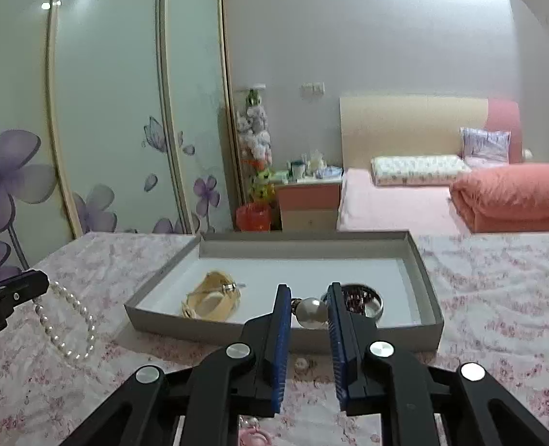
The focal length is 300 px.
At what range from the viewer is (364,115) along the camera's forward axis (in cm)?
201.3

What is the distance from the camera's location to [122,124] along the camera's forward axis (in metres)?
1.236

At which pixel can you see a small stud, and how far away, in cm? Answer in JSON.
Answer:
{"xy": [312, 313], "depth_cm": 11.8}

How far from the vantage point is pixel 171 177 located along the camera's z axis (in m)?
1.650

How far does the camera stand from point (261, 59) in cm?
211.4

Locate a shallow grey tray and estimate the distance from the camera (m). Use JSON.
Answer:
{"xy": [426, 286], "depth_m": 0.279}

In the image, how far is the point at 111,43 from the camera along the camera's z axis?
1.058 meters

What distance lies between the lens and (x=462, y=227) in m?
1.104

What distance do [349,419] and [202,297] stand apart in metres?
0.206

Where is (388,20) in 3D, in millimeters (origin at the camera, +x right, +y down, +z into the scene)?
(816, -1534, 1748)

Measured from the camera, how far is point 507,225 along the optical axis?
0.908 m

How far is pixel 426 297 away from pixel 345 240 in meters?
0.166

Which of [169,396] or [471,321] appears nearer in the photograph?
[169,396]

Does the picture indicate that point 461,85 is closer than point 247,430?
No

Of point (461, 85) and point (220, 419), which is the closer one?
point (220, 419)

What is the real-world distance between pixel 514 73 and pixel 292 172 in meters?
2.017

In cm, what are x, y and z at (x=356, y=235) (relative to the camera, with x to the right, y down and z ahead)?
(11.6, 1.8, 41.3)

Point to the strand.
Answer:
(69,325)

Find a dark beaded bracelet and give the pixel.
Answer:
(366, 299)

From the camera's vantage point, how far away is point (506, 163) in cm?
165.0

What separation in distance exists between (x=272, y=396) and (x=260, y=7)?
260.6 cm
